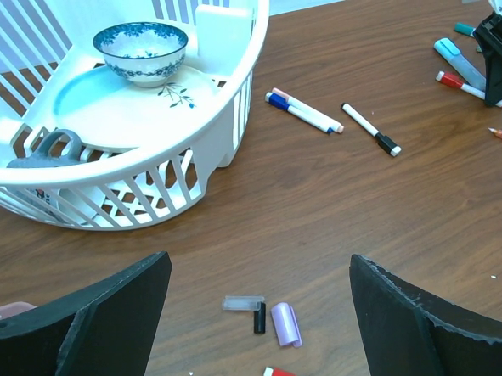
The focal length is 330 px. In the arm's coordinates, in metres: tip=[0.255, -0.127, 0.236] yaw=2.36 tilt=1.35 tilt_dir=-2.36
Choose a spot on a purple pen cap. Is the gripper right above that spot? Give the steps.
Purple pen cap: at (284, 317)
Spot straight below the gripper: (264, 333)
Offset right in the picture ≈ 0.019 m
Offset up in the picture ≈ 0.013 m
Picture right, in the arm's axes = (cos(yaw), sin(yaw)) = (cos(2.36), sin(2.36)) = (-0.710, 0.704)
Picture up, in the arm's axes = (-sin(yaw), cos(yaw)) = (-0.704, -0.710)
Move = offset right * picture right + offset up * picture up = 0.019 * (-0.710, 0.704) + 0.013 * (-0.704, -0.710) = (-0.023, 0.004) m
New position = tip + move = (0.255, -0.127) + (-0.023, 0.004) = (0.232, -0.123) m
Distance to move = sqrt((-0.023)^2 + 0.004^2) = 0.023 m
Lined up (within 0.02 m)? 0.023 >= 0.02, so no
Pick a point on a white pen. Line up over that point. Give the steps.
White pen: at (274, 99)
Spot straight below the gripper: (264, 333)
Offset right in the picture ≈ 0.011 m
Offset up in the picture ≈ 0.318 m
Picture right, in the arm's axes = (cos(yaw), sin(yaw)) = (cos(2.36), sin(2.36)) = (-0.710, 0.704)
Picture up, in the arm's axes = (-sin(yaw), cos(yaw)) = (-0.704, -0.710)
Move = offset right * picture right + offset up * picture up = 0.011 * (-0.710, 0.704) + 0.318 * (-0.704, -0.710) = (-0.232, -0.218) m
New position = tip + move = (0.255, -0.127) + (-0.232, -0.218) = (0.023, -0.345) m
Distance to move = sqrt((-0.232)^2 + (-0.218)^2) = 0.318 m
Lined up before moving (within 0.02 m)? 0.318 >= 0.02, so no
